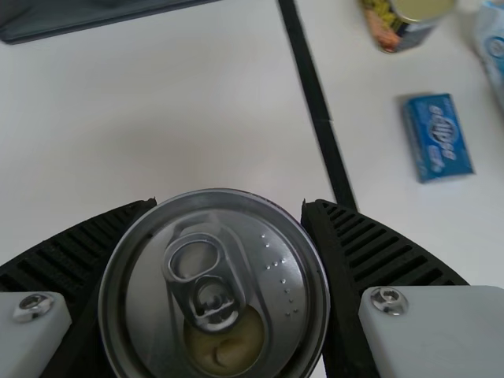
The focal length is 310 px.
Check the length of the small blue box. I need it in inches. 3.1 inches
What's the z-distance of the small blue box from the camera, in inches? 10.6 inches
Tell me how far into the scene the lid sits, measured from the camera. I need it in inches. 3.0 inches
